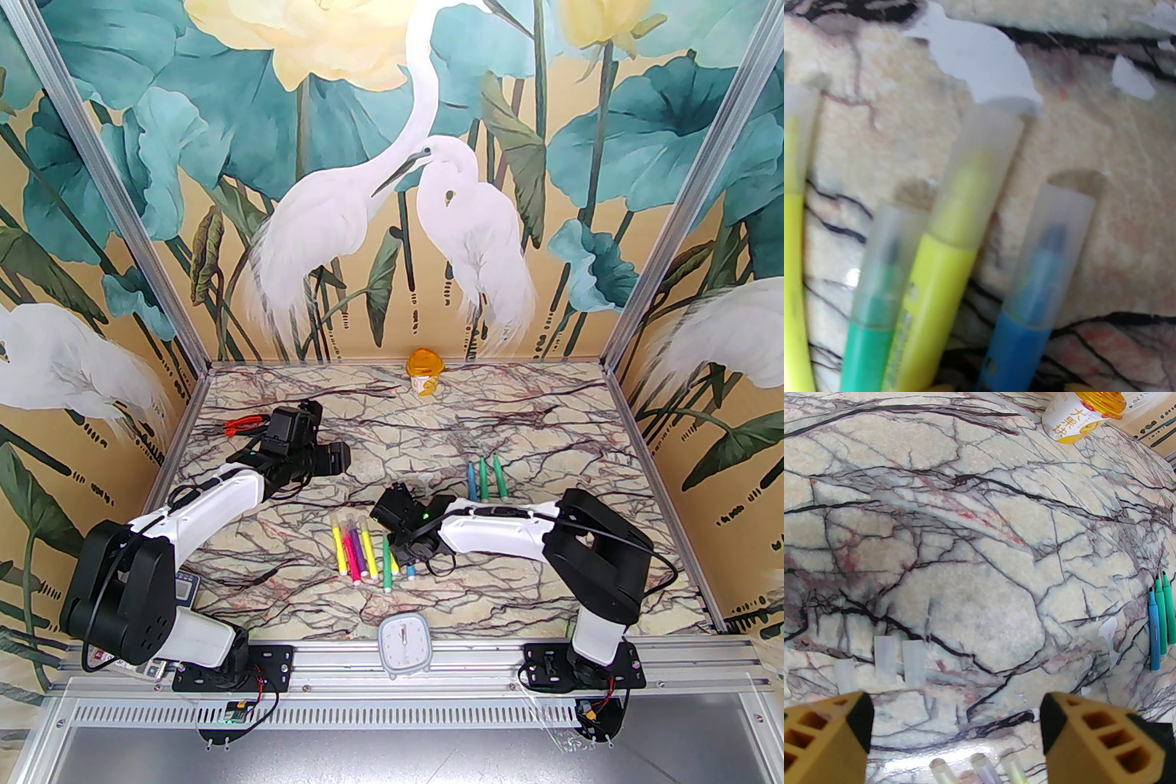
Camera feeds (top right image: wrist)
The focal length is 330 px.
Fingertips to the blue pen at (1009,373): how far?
About 1.3 cm
